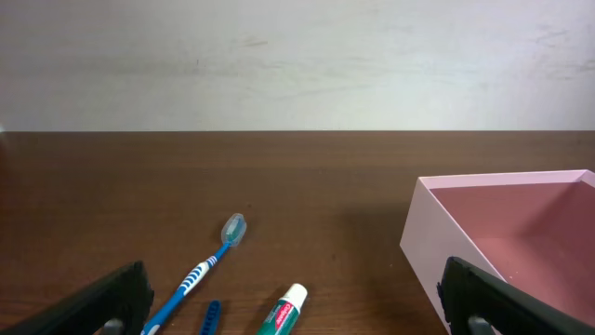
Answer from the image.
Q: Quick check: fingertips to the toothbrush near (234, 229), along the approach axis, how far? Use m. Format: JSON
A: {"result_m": 0.20}
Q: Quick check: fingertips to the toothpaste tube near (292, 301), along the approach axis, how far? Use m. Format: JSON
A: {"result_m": 0.11}
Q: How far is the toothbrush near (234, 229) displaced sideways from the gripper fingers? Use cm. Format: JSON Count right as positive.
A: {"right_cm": -7}
